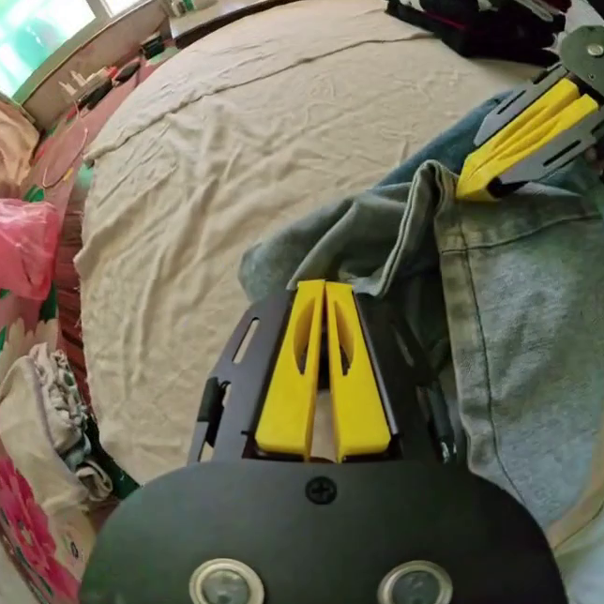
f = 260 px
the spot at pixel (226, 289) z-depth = 29.3 centimetres
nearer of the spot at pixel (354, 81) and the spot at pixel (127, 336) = the spot at pixel (127, 336)
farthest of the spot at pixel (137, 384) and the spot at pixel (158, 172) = the spot at pixel (158, 172)
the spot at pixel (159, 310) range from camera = 30.3 centimetres
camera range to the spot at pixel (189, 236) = 32.3 centimetres
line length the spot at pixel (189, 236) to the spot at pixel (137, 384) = 19.7 centimetres
